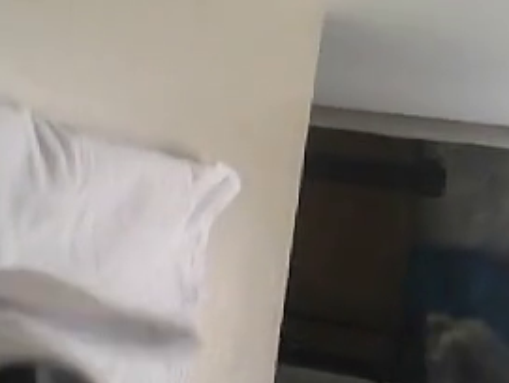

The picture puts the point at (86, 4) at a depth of 15.4 in.
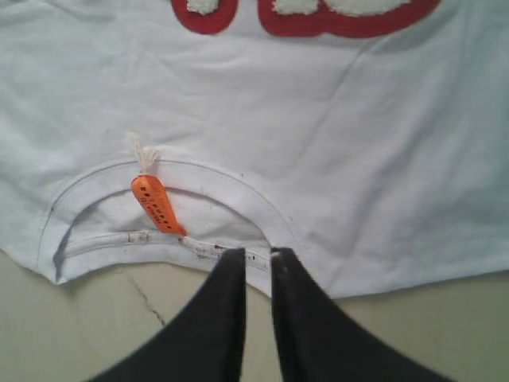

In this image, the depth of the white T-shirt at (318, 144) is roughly 9.0 in.
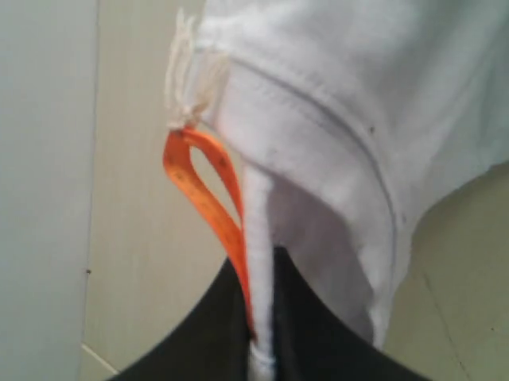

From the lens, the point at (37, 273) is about 17.8 in away.
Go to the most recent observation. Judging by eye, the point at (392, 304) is 11.9 in from the camera.
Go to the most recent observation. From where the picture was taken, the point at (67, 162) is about 17.4 in away.
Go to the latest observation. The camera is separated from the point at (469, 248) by 10.8 in.
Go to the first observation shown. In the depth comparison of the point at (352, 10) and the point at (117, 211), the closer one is the point at (117, 211).
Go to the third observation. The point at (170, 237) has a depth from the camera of 16.9 in.
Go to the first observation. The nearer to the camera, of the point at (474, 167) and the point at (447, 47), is the point at (447, 47).
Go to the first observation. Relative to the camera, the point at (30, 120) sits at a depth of 13.0 in.
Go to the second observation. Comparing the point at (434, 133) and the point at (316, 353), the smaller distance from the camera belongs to the point at (316, 353).
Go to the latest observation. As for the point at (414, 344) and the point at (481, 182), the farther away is the point at (414, 344).
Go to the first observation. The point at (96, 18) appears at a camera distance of 15.8 in.
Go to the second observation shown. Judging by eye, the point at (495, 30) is 7.5 in from the camera.
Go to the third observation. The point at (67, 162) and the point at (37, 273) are 5.2 in apart.
